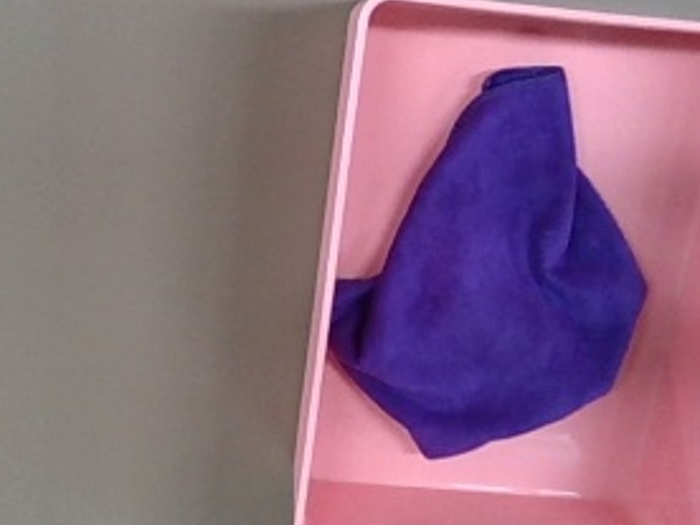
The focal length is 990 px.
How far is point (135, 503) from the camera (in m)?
0.633
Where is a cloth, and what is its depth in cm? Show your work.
Pixel: (495, 320)
Opposite edges: (430, 168), (532, 428)
Size in the image = sqrt((532 - 430)^2 + (428 - 168)^2) = 279 px
True size ≈ 17.2 cm
Depth = focal length * true size / size in the image = 990 * 17.2 / 279 = 61.0 cm
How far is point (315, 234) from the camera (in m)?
0.585
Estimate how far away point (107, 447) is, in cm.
62.2
